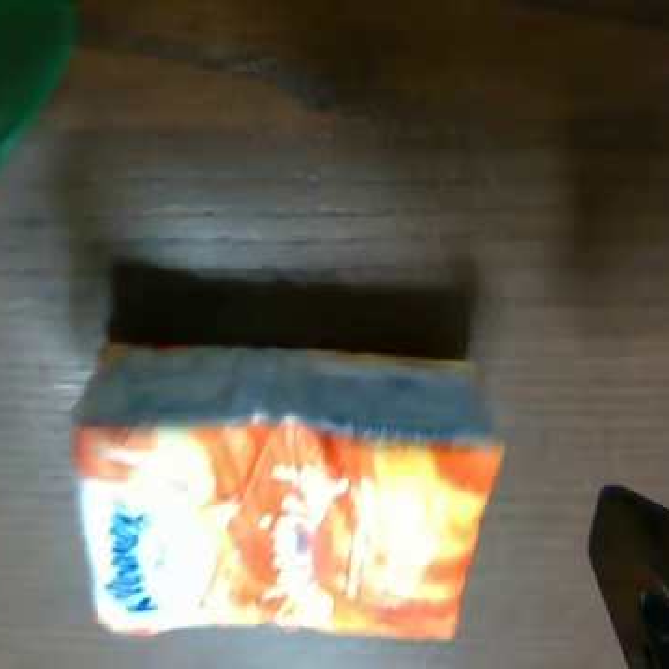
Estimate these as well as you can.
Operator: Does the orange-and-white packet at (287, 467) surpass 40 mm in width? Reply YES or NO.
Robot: YES
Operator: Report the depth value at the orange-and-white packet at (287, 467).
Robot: Around 98 mm
